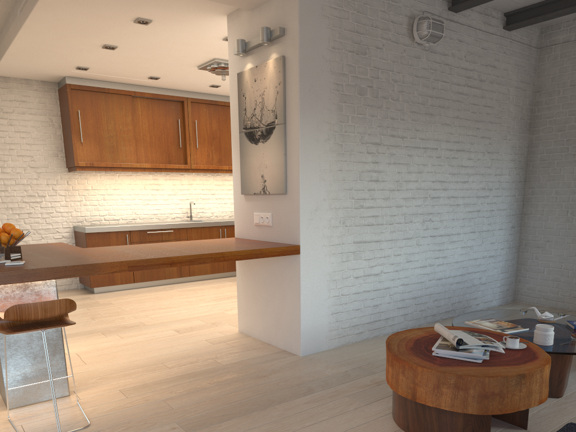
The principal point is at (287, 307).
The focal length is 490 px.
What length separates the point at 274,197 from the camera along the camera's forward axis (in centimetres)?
403

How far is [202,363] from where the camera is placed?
12.9 feet

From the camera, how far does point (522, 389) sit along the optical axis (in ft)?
7.86

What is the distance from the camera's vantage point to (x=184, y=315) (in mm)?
5484

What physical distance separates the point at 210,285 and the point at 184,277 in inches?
18.7

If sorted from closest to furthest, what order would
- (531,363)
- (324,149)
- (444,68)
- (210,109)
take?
1. (531,363)
2. (324,149)
3. (444,68)
4. (210,109)

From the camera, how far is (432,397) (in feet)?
8.11

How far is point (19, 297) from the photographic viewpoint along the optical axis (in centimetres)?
302

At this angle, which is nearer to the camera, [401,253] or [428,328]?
[428,328]

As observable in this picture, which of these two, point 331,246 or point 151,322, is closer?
point 331,246

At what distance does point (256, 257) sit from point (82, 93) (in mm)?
4418

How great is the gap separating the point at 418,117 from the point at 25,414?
12.8 feet

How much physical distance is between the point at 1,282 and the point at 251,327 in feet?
7.61

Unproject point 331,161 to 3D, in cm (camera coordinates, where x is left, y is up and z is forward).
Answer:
(-35, 116, 389)

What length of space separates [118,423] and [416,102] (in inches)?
142

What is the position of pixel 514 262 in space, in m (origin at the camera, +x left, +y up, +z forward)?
(-2.70, 0.53, 5.83)

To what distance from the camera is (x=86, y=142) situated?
257 inches

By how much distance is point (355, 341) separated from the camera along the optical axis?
441cm

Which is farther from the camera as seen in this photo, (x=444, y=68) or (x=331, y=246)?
(x=444, y=68)

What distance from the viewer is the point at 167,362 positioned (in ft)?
13.0

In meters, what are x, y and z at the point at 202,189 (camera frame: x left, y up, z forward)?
(1.41, 1.95, 8.09)

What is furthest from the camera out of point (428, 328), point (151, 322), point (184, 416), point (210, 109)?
point (210, 109)

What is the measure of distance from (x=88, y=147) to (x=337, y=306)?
174 inches
